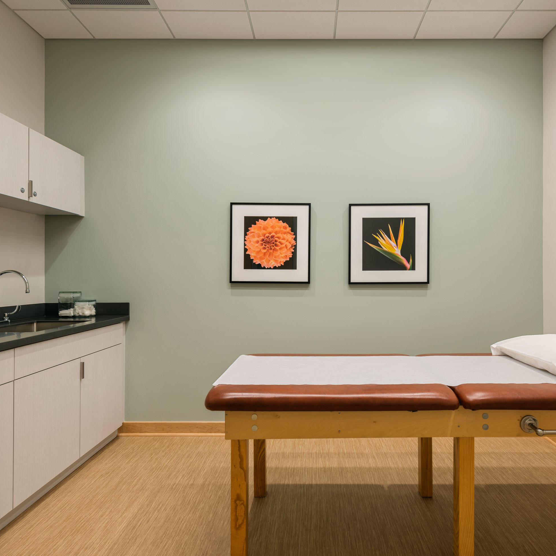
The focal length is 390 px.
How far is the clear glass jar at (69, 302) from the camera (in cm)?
281.4
